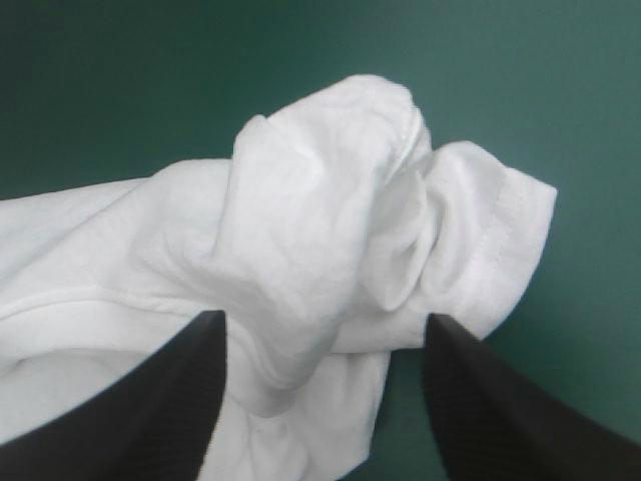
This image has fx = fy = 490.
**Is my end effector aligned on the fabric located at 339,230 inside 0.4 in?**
Nope

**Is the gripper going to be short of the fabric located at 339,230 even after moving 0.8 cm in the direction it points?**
Yep

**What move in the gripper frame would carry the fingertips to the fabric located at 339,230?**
Right: 0.2 in, up: 0.9 in and forward: 0.8 in

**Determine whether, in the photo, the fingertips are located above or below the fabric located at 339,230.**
Below

